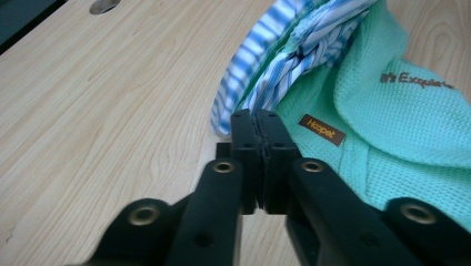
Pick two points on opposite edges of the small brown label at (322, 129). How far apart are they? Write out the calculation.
Real size ≈ 3.0 cm
Edge pixels: (303, 118), (341, 140)
Size in the image = √((341 − 303)² + (140 − 118)²) = 44 px
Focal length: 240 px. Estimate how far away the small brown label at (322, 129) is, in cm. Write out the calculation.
Depth = focal length × real size ÷ size in the image = 240 × 3.0 ÷ 44 = 16.4 cm
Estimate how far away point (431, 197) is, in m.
0.129
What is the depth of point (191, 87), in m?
0.221
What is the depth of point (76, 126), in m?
0.224
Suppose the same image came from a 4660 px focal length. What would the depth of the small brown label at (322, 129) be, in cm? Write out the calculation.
Depth = focal length × real size ÷ size in the image = 4660 × 3.0 ÷ 44 = 317.7 cm
